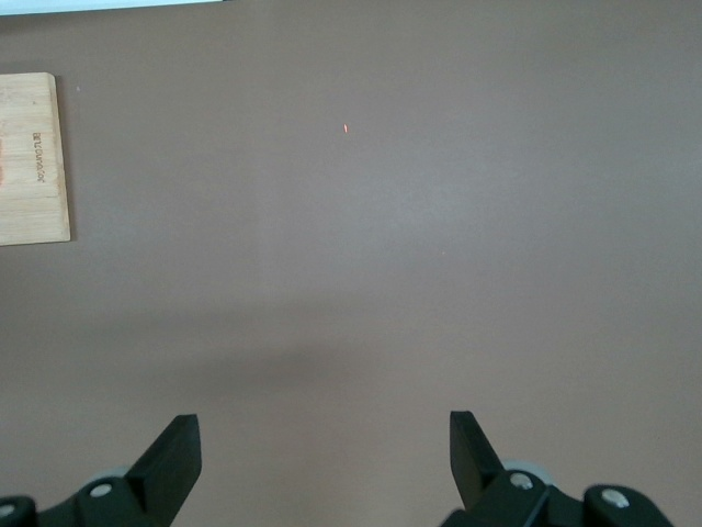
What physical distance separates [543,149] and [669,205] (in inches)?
8.12

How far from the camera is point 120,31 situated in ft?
1.973

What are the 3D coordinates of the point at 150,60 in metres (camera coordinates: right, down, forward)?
(-0.291, -0.293, 0.604)

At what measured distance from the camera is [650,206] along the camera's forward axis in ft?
2.035

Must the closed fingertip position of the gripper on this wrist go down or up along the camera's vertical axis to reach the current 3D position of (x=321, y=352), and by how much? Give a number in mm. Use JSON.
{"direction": "down", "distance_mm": 70}

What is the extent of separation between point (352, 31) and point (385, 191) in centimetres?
23.3

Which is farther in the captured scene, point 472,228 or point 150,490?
point 472,228

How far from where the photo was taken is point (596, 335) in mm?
632

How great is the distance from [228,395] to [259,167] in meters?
0.341

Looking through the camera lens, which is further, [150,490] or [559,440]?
[559,440]

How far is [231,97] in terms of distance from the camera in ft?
1.994

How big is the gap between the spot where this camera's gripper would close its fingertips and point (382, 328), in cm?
47.0

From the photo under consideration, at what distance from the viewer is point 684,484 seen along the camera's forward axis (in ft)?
2.120

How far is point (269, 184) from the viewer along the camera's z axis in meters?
0.616

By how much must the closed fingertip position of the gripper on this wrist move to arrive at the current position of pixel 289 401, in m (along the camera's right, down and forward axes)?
(-0.086, 0.144, 0.471)

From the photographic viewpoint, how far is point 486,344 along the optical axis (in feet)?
2.073

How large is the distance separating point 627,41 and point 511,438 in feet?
1.992

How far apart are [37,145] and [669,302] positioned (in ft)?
3.106

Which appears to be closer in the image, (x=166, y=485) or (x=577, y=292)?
(x=166, y=485)

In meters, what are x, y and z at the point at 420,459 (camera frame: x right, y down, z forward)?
(0.102, 0.295, 0.642)

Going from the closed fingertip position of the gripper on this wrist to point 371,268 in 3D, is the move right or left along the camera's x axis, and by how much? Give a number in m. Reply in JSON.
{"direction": "right", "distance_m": 0.036}

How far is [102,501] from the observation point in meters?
0.099

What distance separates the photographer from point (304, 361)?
2.073ft

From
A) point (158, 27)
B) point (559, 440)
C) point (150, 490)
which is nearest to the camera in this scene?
point (150, 490)

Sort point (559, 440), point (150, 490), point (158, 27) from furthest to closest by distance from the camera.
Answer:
1. point (559, 440)
2. point (158, 27)
3. point (150, 490)

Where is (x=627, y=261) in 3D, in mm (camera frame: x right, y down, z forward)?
(407, -5, 625)

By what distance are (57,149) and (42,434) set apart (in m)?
0.425
